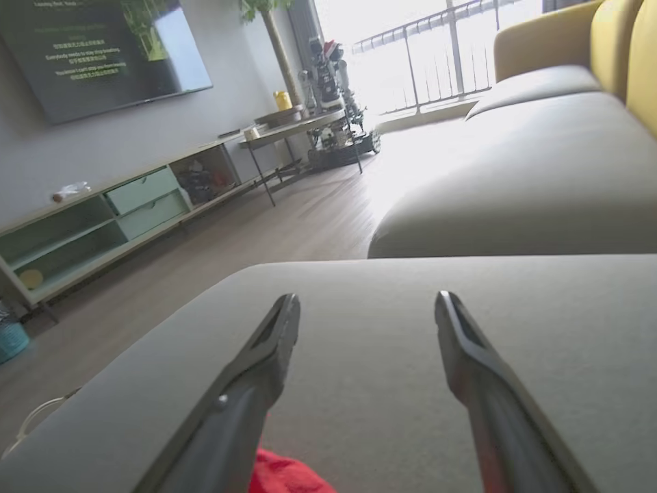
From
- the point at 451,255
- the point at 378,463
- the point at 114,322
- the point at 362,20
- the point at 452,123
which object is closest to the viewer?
the point at 378,463

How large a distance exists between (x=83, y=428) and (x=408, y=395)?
37.3 centimetres

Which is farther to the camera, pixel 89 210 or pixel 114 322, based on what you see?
pixel 89 210

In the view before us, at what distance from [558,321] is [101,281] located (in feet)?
8.422

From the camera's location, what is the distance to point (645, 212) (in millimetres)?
453

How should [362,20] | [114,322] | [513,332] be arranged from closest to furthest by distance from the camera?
[513,332], [114,322], [362,20]

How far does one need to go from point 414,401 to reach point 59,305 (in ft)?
8.217

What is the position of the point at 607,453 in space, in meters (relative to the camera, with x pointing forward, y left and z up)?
(0.171, -0.165, -0.123)

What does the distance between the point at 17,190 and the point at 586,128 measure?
8.372ft

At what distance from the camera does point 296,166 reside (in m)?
3.406

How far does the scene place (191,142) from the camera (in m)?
2.802

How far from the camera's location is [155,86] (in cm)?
252.9

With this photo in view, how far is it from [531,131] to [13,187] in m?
2.440

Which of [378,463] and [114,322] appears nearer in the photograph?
[378,463]

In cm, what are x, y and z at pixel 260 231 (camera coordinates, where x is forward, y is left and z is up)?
(211.9, 41.0, 8.6)

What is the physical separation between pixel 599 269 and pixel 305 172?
9.855 feet

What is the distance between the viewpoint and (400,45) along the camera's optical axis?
369.0cm

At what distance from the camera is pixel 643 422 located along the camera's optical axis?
17.8 cm

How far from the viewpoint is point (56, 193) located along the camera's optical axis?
1.860 meters

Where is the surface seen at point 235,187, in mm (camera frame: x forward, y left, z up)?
(2726, 713, 452)

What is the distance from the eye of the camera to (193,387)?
0.370 metres

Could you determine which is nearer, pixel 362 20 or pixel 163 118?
pixel 163 118

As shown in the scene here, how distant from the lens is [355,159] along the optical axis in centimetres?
302.7
